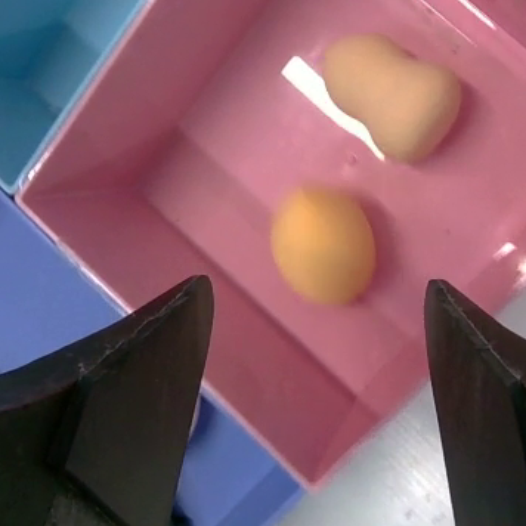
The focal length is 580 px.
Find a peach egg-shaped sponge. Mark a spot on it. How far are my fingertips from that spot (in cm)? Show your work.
Where the fingertips would meet: pixel (315, 292), depth ≈ 14.9 cm
Peach egg-shaped sponge: pixel (322, 237), depth ≈ 21.8 cm
Ahead = object depth - fingertip depth = 21.8 - 14.9 = 6.9 cm
Right of the fingertips ≈ 0.0 cm
Down from the fingertips ≈ -1.2 cm
Straight-line distance = √(ahead² + right² + down²) = √(6.9² + 0.0² + (-1.2)²) = 7.0 cm
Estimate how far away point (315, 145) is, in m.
0.248
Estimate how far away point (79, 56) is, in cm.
26.9
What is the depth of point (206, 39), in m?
0.226
